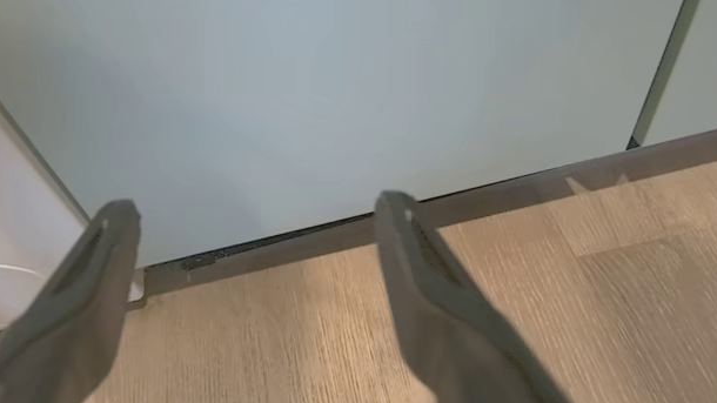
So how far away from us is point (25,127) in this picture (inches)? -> 12.2
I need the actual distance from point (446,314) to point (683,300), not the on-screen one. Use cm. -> 50.2
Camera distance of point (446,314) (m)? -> 0.082
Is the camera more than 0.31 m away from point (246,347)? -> yep
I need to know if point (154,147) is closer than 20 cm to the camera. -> nope
